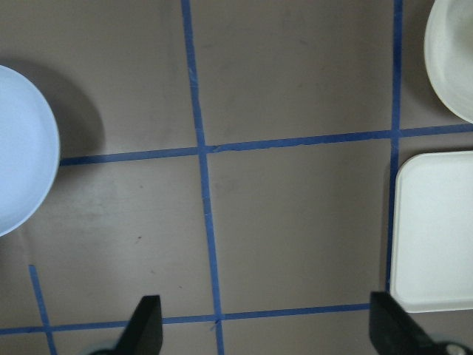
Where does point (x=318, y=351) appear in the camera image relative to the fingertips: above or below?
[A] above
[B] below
[B]

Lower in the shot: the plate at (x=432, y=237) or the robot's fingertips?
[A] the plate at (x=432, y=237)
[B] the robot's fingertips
[B]

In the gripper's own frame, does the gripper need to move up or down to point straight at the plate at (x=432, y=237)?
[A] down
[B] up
[A]

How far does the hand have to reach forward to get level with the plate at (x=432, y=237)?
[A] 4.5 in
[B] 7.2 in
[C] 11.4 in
[C]

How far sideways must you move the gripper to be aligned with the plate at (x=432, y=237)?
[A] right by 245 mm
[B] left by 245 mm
[A]

